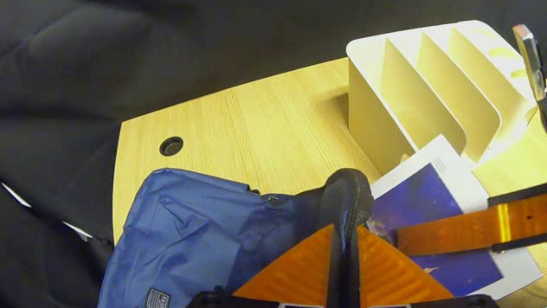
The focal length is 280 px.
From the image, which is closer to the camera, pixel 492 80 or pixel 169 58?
pixel 492 80

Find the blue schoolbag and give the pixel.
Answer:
(179, 241)

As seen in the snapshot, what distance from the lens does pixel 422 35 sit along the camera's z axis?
41.8 cm

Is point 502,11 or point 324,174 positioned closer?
point 324,174

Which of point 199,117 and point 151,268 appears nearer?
point 151,268

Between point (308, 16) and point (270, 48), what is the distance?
0.109 meters

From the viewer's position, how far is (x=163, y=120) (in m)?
0.593

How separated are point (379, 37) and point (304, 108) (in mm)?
232

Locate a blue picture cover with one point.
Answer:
(427, 191)

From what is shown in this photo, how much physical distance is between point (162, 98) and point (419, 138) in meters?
0.538

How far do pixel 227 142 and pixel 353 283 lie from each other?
46.7 centimetres

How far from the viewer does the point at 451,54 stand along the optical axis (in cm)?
44.5

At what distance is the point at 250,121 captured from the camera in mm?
562

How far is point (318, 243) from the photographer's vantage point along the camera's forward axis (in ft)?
0.410

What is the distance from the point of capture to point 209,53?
504mm

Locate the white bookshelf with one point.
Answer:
[426,81]

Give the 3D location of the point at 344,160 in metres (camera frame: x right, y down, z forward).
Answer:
(0.124, 0.015, 0.475)

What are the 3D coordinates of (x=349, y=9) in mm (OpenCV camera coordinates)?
(147, -345, 484)

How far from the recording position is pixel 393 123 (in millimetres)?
334

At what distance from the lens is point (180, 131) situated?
570 mm
